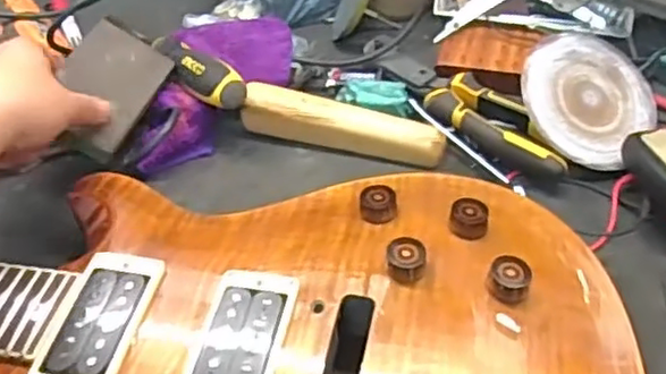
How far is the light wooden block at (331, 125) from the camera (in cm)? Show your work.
Edges: (243, 105), (445, 151)
Real span ≈ 16.6 cm
Apparent span = √((445 - 243)² + (151 - 105)²) = 207 px
Focal length ≈ 720 px
Distance from the camera = focal length · real span / apparent span = 720 · 16.6 / 207 = 57.7 cm
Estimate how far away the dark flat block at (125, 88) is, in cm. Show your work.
Edges: (139, 36), (68, 142)
Real span ≈ 10.1 cm
Apparent span = √((139 - 68)² + (142 - 36)²) = 128 px
Distance from the camera = focal length · real span / apparent span = 720 · 10.1 / 128 = 56.8 cm
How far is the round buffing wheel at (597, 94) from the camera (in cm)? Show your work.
Edges: (542, 40), (653, 129)
Real span ≈ 11.3 cm
Apparent span = √((653 - 542)² + (129 - 40)²) = 142 px
Distance from the camera = focal length · real span / apparent span = 720 · 11.3 / 142 = 57.3 cm
